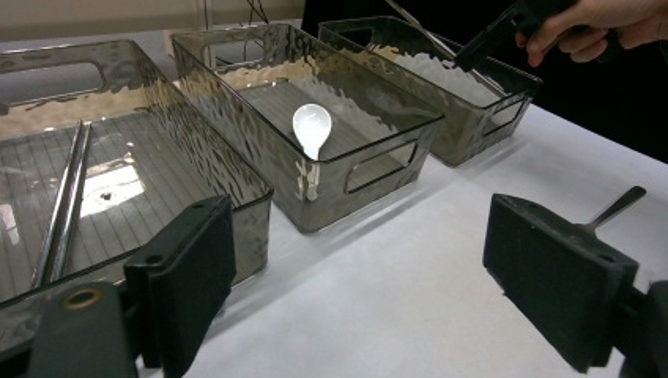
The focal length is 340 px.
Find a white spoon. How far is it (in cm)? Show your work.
Pixel: (311, 125)
Edges: (292, 121), (327, 137)
Size in the image = √((327 - 292)² + (137 - 121)²) = 38 px
Actual size ≈ 4.3 cm
Distance = focal length × actual size / size in the image = 340 × 4.3 / 38 = 38.5 cm
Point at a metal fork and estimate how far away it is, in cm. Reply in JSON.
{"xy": [616, 208], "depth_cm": 36.6}
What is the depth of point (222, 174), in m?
0.262
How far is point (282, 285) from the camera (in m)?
0.244
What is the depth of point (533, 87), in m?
0.406
